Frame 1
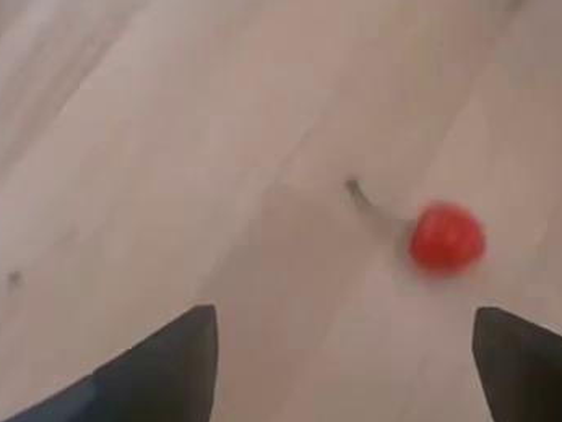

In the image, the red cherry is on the right.
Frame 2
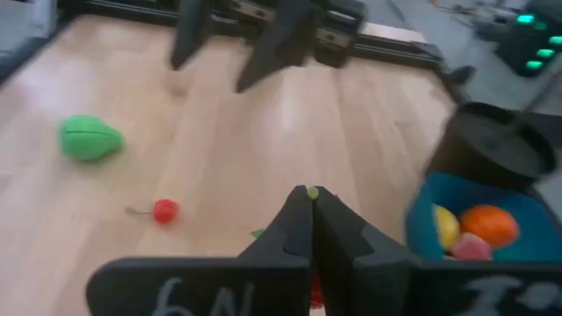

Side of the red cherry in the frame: left.
